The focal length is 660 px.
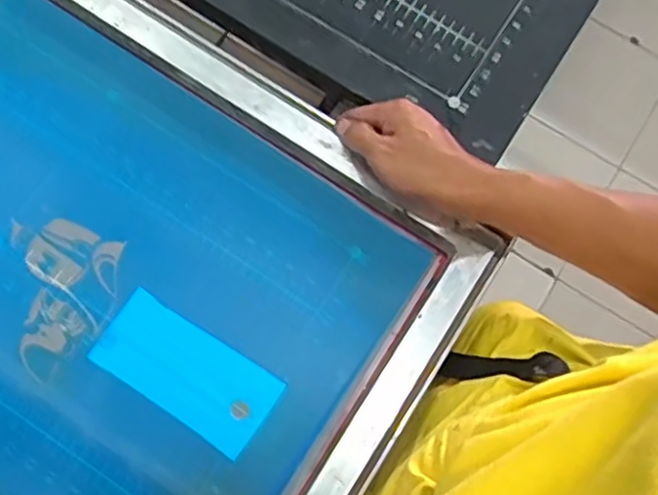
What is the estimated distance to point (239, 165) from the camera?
1.845 ft

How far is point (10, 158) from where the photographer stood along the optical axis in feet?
1.771

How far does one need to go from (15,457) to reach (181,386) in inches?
5.37

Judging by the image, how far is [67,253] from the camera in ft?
1.712

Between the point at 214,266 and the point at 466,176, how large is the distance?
0.674 feet

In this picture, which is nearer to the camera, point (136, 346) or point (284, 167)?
point (136, 346)

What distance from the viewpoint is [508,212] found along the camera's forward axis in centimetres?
49.8

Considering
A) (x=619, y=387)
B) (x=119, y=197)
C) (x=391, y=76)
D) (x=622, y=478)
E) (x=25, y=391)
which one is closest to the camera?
(x=622, y=478)

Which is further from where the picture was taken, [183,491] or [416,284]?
[416,284]

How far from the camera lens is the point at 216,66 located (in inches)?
21.93

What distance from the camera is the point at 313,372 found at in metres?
0.529

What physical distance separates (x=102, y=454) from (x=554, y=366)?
0.326 metres

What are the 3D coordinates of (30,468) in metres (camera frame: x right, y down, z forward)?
(-0.225, 0.167, 0.468)

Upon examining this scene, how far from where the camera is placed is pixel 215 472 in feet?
1.626

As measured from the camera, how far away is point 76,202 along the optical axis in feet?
1.750

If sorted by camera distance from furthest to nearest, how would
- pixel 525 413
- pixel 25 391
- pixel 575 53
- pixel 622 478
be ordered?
pixel 575 53 > pixel 25 391 > pixel 525 413 > pixel 622 478

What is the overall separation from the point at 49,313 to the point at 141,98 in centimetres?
20.4

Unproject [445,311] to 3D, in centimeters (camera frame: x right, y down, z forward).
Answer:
(8.9, 5.1, 53.5)

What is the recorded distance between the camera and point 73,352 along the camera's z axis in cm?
49.9

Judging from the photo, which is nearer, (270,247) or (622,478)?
(622,478)

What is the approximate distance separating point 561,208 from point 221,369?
0.273 metres

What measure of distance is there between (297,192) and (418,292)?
5.11 inches

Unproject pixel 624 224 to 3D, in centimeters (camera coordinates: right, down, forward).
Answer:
(19.1, -1.4, 47.0)
